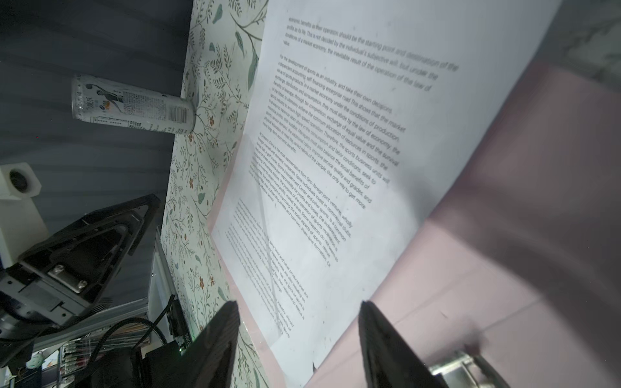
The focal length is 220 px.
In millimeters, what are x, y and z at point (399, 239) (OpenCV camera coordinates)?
(60, 28, 131)

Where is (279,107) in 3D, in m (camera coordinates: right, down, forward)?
(-0.019, -0.074, 0.210)

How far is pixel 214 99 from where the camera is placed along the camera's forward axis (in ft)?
1.038

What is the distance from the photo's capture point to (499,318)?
0.329 ft

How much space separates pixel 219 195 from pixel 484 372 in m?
0.299

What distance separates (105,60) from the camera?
369 millimetres

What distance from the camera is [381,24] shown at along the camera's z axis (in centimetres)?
13.6

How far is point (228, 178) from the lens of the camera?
0.293 m

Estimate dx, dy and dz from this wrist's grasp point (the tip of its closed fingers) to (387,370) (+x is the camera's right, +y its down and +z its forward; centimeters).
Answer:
(3.0, 0.5, -2.3)

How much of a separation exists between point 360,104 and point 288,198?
0.322ft

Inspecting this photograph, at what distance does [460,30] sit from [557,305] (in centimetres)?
12.3

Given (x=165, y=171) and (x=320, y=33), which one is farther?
(x=165, y=171)

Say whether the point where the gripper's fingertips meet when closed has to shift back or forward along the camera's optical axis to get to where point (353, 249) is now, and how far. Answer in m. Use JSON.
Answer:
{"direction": "forward", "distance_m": 0.060}

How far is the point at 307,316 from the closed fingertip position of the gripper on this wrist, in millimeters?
110

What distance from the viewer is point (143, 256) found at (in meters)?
0.619

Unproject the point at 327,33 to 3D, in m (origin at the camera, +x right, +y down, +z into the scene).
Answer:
(0.021, -0.111, 0.166)

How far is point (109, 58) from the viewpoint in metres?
0.370

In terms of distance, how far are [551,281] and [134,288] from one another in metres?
0.865

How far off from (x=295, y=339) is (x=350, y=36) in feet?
0.783

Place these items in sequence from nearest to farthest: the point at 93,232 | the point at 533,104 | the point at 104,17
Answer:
the point at 533,104 → the point at 93,232 → the point at 104,17

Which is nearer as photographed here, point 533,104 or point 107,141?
point 533,104

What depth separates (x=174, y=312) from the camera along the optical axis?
0.456 m

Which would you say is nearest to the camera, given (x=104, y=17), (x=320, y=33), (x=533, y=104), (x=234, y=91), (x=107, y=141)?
(x=533, y=104)

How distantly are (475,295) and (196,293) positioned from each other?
16.20 inches

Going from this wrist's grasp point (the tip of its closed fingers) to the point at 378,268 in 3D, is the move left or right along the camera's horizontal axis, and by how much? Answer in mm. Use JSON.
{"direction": "right", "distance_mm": 52}

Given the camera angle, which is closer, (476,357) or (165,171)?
(476,357)

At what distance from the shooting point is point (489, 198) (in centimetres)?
10.2
